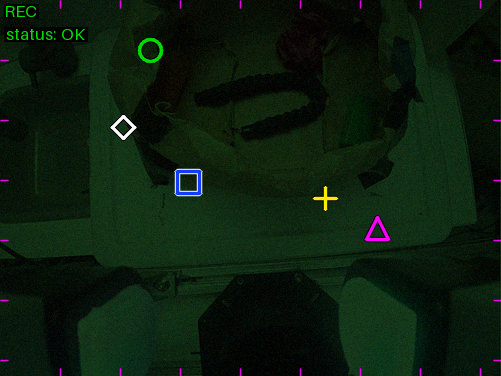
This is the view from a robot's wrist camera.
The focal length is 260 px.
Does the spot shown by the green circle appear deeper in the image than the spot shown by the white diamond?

nope

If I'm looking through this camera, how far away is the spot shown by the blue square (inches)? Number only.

11.3

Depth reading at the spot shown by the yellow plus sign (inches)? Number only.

11.0

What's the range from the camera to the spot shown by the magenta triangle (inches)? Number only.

10.8

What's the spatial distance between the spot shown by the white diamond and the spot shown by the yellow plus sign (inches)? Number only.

9.6

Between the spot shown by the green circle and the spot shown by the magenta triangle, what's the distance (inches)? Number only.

11.0

